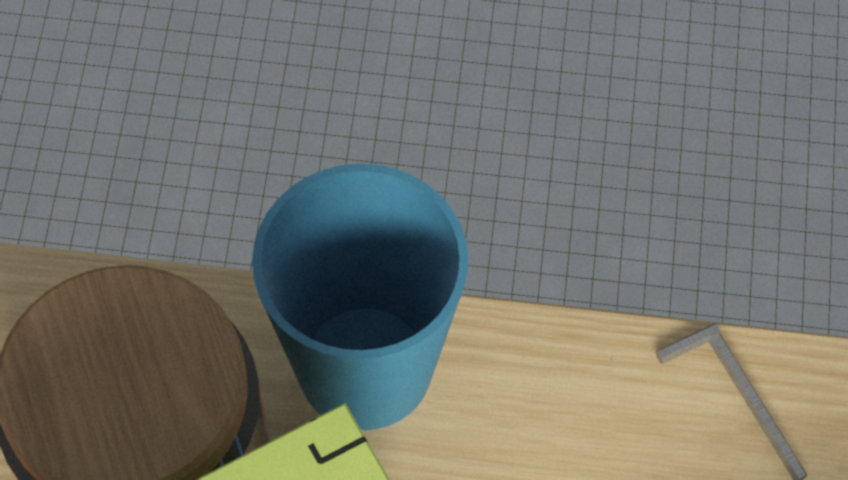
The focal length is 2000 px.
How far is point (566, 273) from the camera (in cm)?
169.0
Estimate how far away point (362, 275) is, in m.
0.74
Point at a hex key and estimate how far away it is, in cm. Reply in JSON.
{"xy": [743, 388], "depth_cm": 74.8}
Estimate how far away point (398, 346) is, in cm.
65.6
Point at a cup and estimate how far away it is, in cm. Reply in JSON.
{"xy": [361, 287], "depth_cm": 74.9}
